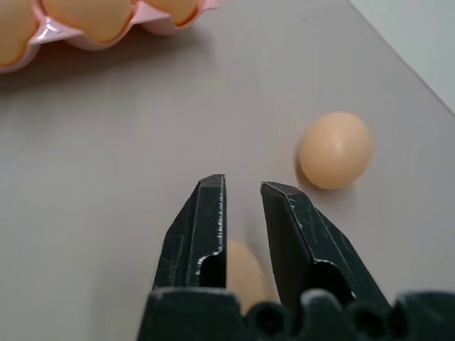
Does the width of the smooth tan egg near x=335, y=150 exceed 0.89 inches? Yes or no? -> Yes
